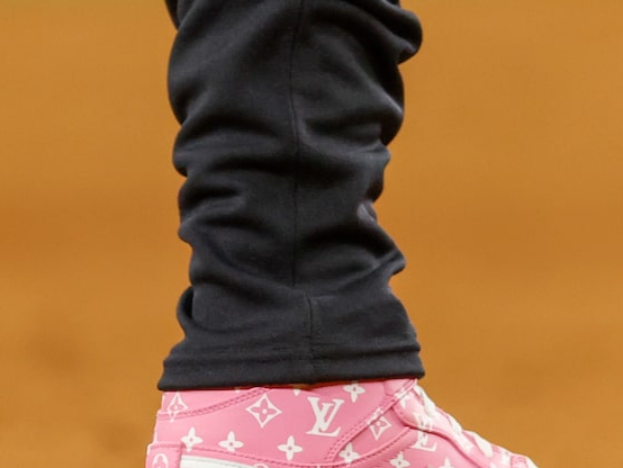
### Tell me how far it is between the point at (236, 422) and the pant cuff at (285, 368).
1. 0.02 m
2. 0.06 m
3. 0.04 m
3. 0.04 m

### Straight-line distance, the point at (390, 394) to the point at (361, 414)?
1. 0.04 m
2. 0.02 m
2. 0.02 m

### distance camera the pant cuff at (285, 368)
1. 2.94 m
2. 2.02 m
2. 2.02 m

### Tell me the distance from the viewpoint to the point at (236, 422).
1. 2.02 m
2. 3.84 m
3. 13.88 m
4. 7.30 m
1. 2.02 m

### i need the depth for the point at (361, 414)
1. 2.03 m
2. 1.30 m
1. 2.03 m

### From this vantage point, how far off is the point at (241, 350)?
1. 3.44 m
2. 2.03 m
2. 2.03 m

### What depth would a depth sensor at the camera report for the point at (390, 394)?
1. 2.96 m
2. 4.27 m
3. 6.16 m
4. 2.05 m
4. 2.05 m

